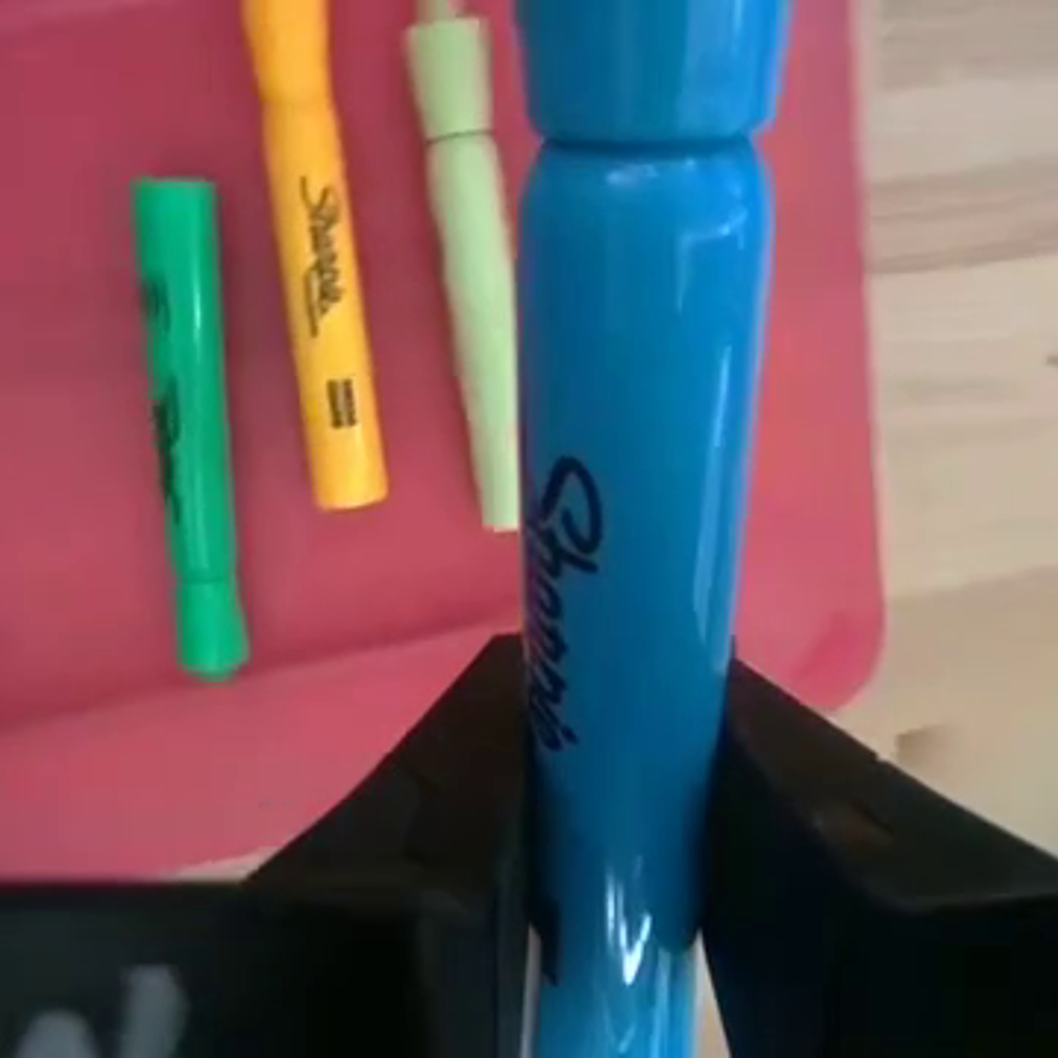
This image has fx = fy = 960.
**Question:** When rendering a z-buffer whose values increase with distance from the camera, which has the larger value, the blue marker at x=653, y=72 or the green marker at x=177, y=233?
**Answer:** The green marker.

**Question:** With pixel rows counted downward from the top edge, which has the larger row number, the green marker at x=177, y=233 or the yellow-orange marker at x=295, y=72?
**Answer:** The green marker.

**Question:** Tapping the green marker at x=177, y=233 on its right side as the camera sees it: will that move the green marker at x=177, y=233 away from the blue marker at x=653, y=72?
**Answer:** Yes.

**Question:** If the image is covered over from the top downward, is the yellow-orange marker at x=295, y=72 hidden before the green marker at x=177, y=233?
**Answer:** Yes.

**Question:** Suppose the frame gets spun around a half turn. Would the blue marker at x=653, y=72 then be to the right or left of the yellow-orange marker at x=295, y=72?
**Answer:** Left.

